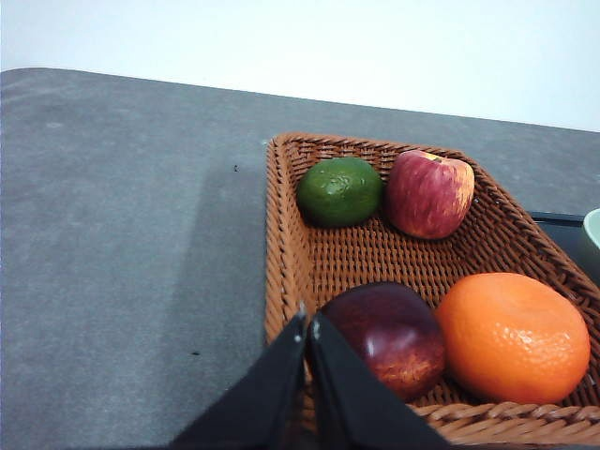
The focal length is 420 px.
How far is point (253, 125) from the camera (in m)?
0.584
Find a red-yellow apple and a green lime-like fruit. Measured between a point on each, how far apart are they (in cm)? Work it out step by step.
Red-yellow apple: at (429, 187), depth ≈ 33.2 cm
Green lime-like fruit: at (340, 189), depth ≈ 33.5 cm
Gap across the image ≈ 6.9 cm
Depth gap = 33.5 - 33.2 = 0.3 cm
Total distance = √(gap across the image² + depth gap²) = √(6.9² + 0.3²) = 6.9 cm
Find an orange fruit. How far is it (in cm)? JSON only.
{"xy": [516, 337], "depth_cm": 20.8}
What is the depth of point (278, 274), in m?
0.226
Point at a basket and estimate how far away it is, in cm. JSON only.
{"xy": [315, 262], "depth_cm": 32.3}
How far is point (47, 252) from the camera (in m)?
0.309
